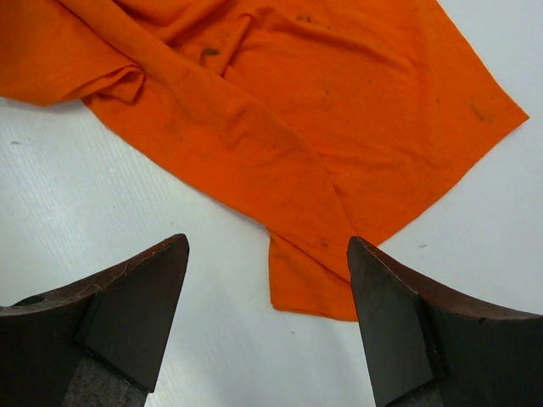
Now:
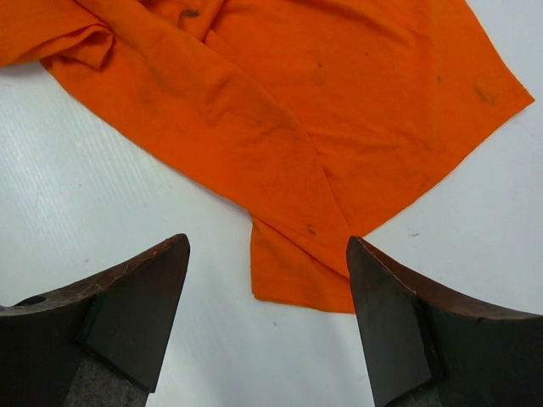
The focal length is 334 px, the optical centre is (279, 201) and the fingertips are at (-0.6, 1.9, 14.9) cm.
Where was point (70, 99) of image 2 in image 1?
[106, 130]
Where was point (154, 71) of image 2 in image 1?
[180, 104]
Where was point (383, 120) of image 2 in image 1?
[387, 141]
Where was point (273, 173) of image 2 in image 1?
[288, 191]
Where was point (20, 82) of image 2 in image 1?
[64, 117]
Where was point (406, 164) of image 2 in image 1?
[411, 179]
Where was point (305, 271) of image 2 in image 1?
[320, 281]
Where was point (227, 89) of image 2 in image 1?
[245, 117]
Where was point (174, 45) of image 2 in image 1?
[197, 80]
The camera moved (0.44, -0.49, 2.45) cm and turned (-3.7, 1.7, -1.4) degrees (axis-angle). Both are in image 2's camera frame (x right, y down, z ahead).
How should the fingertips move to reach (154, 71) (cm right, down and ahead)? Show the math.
Match in image 1: (180, 104)
Lens distortion: small
Without the rotation = (180, 104) rotated by (3.7, -1.7, 1.4) degrees = (170, 76)
Disparity in x = 170 - 154 = 16 px
Pixels from centre = 170 - 279 = -109 px
Depth = (focal length × move right - pixels from centre × move ahead) / disparity = (334 × 0.44 - (-109) × 2.45) / 16 = (146.96 - (-267.05)) / 16 = 414.01 / 16 = 25.9 cm
Right of the camera = (x - centre x) × depth / focal length = (154 - 279) × 25.9 / 334 = -9.7 cm
Down from the camera = (y - centre y) × depth / focal length = (71 - 201) × 25.9 / 334 = -10.1 cm
From the fingertips = (right, down, depth) - fingertips = (-9.7, -10.1, 25.9) - (-0.6, 1.9, 14.9) = (-9.1, -12.0, 11.0) cm
Between the fingers? no
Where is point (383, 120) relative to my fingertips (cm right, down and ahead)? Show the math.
Match in image 1: (387, 141)
Lens distortion: small
Without the rotation = (387, 141) rotated by (3.7, -1.7, 1.4) degrees = (379, 122)
Disparity in x = 379 - 383 = -4 px, too small to triangulate
Depth ≈ 30.2 cm
Right of the camera = (x - centre x) × depth / focal length = (383 - 279) × 30.2 / 334 = 9.4 cm
Down from the camera = (y - centre y) × depth / focal length = (120 - 201) × 30.2 / 334 = -7.3 cm
From the fingertips = (right, down, depth) - fingertips = (9.4, -7.3, 30.2) - (-0.6, 1.9, 14.9) = (10.0, -9.2, 15.3) cm
Between the fingers? no
